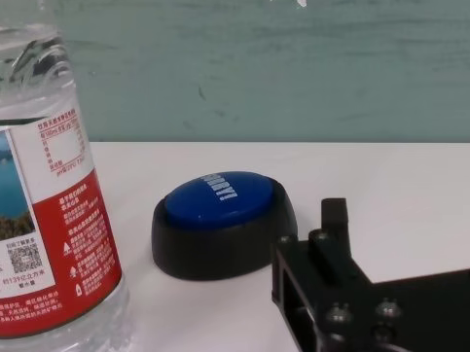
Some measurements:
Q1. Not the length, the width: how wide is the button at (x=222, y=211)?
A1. 8.3cm

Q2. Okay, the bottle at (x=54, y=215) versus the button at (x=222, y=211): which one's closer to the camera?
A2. the bottle

